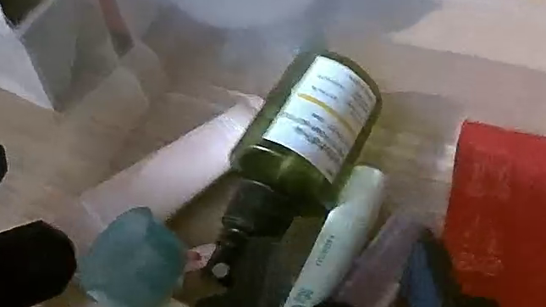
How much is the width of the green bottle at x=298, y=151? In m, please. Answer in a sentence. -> The green bottle at x=298, y=151 is roughly 0.039 meters across.
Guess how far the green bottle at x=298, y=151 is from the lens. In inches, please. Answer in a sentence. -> Seen from the camera, the green bottle at x=298, y=151 lies at a depth of 6.8 inches.
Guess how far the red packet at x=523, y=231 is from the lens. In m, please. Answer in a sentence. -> The red packet at x=523, y=231 sits 0.158 meters from the camera.
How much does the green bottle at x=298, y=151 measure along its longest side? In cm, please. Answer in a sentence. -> Measured end to end, the green bottle at x=298, y=151 is approximately 9.1 centimeters.
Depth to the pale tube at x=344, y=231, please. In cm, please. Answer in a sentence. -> Measured from the camera, the pale tube at x=344, y=231 is 17.7 centimeters away.
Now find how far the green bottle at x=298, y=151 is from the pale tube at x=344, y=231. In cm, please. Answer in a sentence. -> Taking depth into account, the pale tube at x=344, y=231 and the green bottle at x=298, y=151 are 3.2 centimeters apart.
